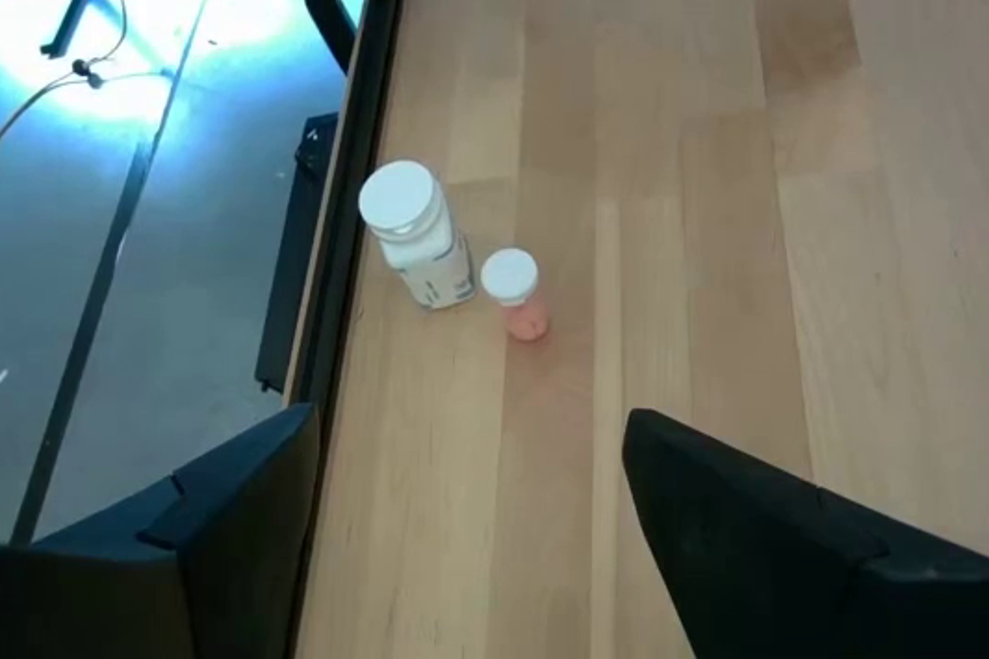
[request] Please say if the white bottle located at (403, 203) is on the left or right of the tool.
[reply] left
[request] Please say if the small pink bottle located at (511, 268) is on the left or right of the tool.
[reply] right
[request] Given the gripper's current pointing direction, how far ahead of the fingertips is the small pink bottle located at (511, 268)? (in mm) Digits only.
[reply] 178
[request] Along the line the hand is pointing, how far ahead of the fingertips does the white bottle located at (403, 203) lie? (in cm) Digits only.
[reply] 19.6
